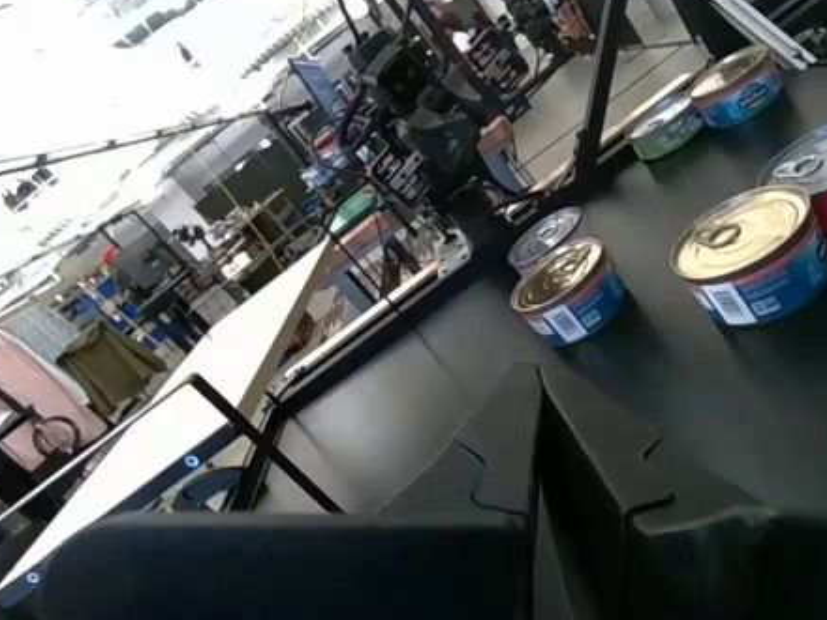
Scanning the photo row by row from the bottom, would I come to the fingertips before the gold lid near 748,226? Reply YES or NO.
YES
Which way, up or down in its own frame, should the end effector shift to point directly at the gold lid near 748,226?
down
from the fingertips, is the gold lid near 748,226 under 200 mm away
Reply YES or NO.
NO
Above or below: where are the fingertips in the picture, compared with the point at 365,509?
above
